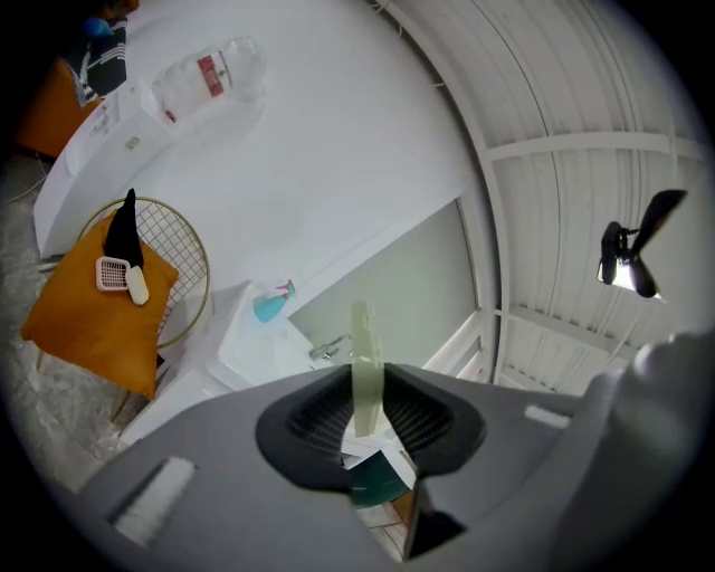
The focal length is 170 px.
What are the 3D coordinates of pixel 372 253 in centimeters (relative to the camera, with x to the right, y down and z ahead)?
(7.6, -17.2, 92.8)

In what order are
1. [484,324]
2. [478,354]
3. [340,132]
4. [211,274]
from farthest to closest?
[478,354] > [484,324] > [340,132] > [211,274]

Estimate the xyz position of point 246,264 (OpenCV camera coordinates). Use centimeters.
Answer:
(-49.8, -8.7, 66.3)

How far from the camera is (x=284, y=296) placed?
665mm

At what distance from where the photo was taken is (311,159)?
67.0 cm

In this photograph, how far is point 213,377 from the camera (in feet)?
0.855

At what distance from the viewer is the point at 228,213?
58.0 centimetres

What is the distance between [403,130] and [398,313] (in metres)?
1.307

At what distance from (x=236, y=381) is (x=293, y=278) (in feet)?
1.795

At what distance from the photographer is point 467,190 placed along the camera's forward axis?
1207mm

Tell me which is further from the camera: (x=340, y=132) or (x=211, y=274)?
(x=340, y=132)

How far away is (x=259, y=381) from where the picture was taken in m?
0.326

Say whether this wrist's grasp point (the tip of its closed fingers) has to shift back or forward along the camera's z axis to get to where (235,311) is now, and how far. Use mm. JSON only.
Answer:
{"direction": "forward", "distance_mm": 335}

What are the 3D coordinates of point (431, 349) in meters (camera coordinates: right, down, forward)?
(0.798, 0.718, 1.692)

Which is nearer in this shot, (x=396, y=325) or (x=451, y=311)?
(x=396, y=325)

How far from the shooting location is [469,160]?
1.139 metres

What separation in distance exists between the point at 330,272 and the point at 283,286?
0.260 m

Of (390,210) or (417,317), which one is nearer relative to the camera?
(390,210)

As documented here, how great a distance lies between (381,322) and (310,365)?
64.6 cm

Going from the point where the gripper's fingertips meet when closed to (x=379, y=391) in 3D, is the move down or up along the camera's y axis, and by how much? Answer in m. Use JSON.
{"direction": "down", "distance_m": 0.020}

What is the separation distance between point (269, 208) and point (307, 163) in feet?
0.905

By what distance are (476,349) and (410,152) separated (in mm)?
2844

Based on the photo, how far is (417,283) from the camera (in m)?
1.337

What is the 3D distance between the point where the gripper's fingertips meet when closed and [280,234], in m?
0.744

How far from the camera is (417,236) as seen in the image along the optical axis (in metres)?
1.222

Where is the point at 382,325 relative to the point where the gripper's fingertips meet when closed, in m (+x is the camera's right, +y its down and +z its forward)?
(0.176, 0.272, 1.164)

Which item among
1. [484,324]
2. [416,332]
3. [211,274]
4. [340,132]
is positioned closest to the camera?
[211,274]
